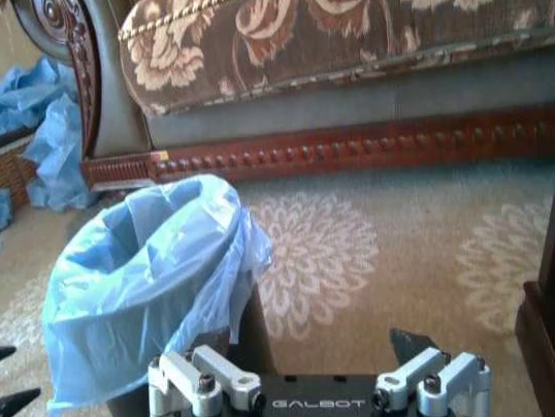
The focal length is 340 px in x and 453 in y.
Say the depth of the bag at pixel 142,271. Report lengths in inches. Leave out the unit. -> 13.4
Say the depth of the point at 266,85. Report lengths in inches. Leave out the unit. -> 29.2
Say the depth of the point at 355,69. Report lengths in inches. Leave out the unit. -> 26.6
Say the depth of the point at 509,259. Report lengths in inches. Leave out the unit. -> 24.6
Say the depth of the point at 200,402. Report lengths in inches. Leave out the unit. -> 4.6
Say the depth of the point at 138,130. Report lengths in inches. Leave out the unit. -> 38.4
